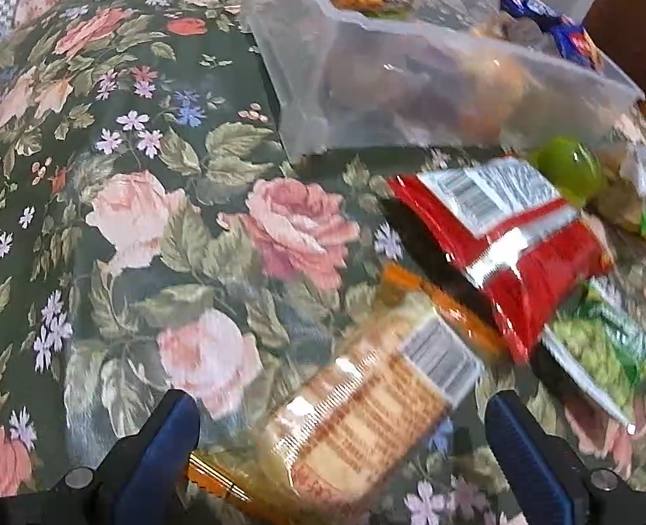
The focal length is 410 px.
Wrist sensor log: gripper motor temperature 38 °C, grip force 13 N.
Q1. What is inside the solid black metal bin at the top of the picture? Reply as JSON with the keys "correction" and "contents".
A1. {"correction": "The container at the top is translucent plastic, not solid black metal.", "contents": "several items, including some in blue wrappers"}

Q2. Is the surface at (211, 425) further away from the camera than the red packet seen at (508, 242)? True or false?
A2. False.

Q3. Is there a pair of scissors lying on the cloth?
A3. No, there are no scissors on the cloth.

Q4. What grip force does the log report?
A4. 13 N

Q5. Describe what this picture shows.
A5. Two dark gripper fingers reach over a dark cloth printed with flowers, where several packaged items lie near a translucent plastic container.

